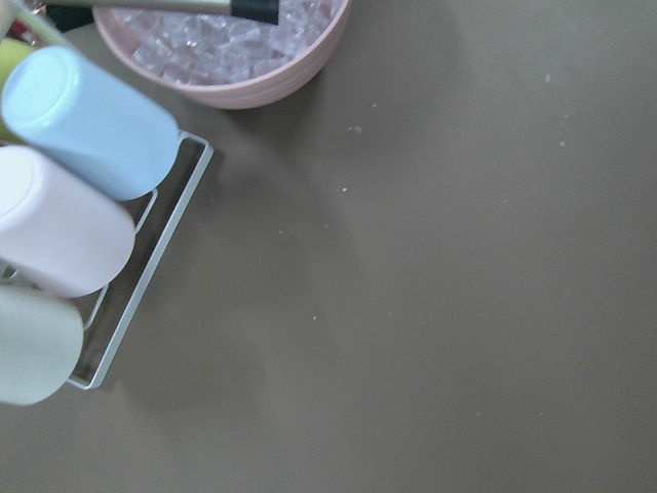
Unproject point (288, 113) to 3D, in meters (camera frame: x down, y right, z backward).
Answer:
(-0.119, -0.035, -0.420)

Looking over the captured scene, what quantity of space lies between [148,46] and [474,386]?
1.179 feet

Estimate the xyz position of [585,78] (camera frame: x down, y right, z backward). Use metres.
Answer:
(-0.142, 0.213, -0.396)

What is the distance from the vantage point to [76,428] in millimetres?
387

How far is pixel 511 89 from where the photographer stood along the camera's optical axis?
401 millimetres

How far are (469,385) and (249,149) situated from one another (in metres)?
0.264

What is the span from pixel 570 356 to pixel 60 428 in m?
0.407

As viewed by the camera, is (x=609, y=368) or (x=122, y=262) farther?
(x=609, y=368)

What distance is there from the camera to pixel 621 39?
1.309 feet

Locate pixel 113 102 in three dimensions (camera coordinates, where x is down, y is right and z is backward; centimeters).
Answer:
(-8.8, -12.8, -28.4)

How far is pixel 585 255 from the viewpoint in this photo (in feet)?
1.211

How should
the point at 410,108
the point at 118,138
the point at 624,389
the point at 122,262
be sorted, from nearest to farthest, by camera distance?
1. the point at 118,138
2. the point at 122,262
3. the point at 624,389
4. the point at 410,108

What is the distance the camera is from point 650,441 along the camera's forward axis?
0.340m

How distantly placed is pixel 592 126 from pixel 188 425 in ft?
1.326

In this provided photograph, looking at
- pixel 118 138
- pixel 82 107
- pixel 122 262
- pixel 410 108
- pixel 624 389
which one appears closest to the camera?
pixel 82 107

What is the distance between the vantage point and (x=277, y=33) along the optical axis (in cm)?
38.4

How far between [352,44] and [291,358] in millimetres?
277

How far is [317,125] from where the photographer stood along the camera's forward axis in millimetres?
414

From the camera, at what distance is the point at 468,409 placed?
0.358 meters

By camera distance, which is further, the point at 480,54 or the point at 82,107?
the point at 480,54

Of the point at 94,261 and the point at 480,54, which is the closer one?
the point at 94,261

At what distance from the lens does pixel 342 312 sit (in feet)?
1.251

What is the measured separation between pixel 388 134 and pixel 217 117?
0.503 feet
